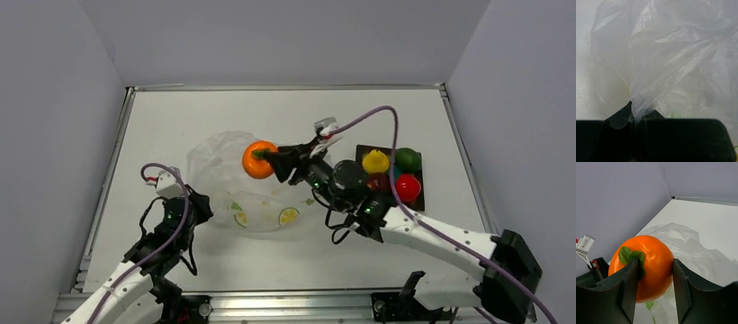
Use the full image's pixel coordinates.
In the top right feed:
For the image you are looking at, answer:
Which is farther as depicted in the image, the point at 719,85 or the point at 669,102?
the point at 719,85

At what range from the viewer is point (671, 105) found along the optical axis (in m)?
0.246

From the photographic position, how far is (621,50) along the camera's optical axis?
0.246 m

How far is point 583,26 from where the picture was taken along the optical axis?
0.243m

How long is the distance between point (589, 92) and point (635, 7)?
0.665ft

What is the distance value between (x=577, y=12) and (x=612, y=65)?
130 mm

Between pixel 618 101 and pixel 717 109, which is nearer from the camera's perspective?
pixel 618 101

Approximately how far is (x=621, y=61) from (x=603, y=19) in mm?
102

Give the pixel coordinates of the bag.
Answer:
(674,64)

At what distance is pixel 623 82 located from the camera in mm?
230

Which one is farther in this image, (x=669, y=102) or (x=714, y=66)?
(x=714, y=66)

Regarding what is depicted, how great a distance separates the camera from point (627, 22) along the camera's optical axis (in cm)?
27.0

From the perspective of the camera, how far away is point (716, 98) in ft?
0.922

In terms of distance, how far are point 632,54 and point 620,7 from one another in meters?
0.118

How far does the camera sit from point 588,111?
214 millimetres

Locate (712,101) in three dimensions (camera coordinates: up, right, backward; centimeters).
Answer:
(-4.2, 11.4, -27.9)

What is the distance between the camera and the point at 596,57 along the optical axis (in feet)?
0.779

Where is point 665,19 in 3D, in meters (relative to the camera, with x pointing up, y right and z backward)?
(0.139, 0.019, -0.302)
